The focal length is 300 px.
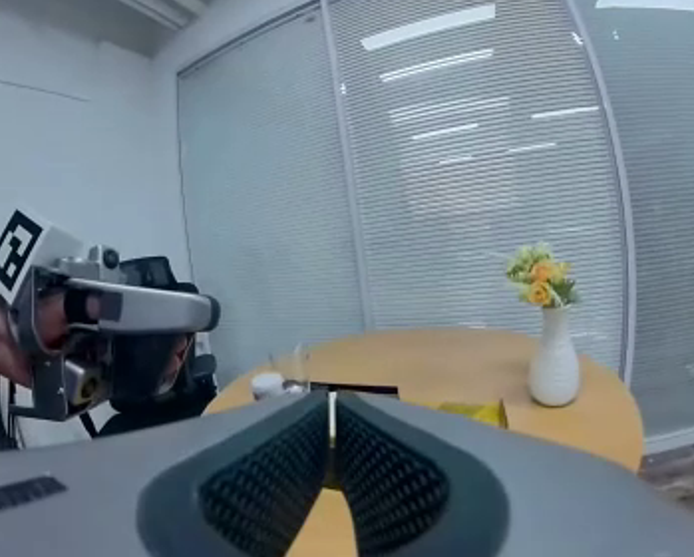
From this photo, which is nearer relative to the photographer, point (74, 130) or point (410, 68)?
point (410, 68)

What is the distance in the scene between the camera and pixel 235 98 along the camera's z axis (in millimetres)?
1444

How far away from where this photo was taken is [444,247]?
1194mm

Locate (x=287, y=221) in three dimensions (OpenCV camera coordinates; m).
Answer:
(-0.293, -0.276, 1.431)

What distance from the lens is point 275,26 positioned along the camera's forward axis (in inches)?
51.15

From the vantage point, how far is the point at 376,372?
81.7 cm

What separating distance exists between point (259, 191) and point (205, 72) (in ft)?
3.04

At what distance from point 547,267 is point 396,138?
0.94 meters

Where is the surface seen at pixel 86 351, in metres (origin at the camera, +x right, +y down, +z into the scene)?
(-0.205, 0.062, 0.191)

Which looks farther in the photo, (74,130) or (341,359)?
(74,130)

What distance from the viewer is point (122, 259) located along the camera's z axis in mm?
1501

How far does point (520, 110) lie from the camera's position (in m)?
1.00

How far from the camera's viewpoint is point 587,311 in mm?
1025

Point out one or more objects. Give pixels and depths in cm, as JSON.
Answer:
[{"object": "table", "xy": [496, 378], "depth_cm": 68.5}]

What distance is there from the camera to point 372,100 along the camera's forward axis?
1195 millimetres

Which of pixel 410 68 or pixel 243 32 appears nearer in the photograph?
pixel 410 68

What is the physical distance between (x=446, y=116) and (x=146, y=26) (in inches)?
93.26

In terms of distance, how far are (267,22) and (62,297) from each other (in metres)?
1.83
